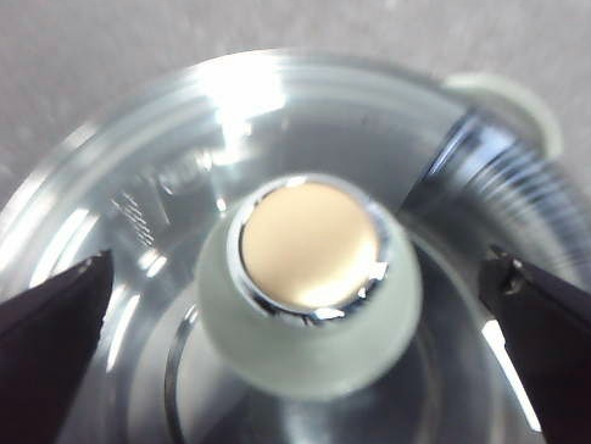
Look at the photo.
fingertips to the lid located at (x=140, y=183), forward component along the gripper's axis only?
10.6cm

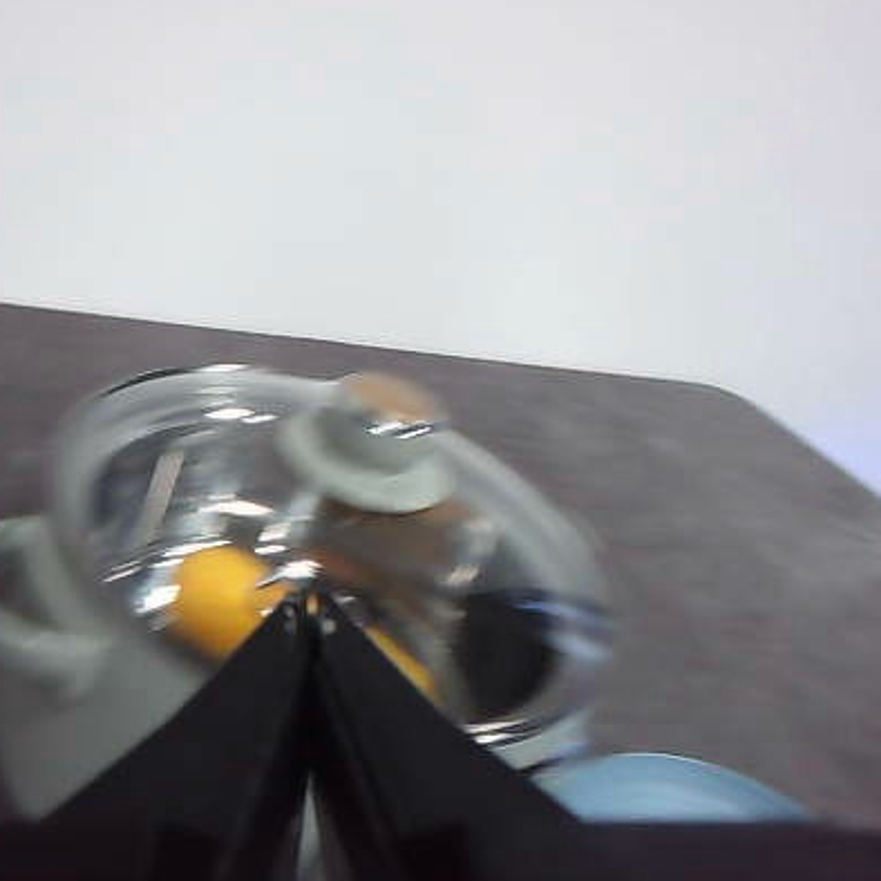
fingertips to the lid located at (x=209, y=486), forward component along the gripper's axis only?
31.4cm

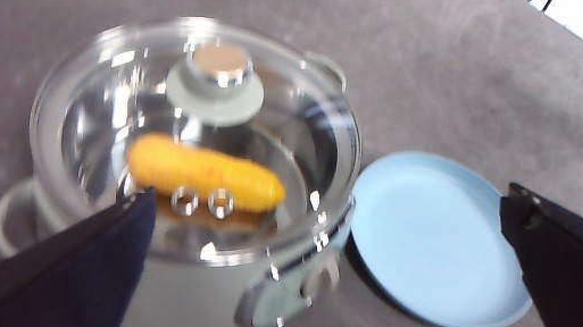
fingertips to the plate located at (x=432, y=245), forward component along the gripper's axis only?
32.6cm

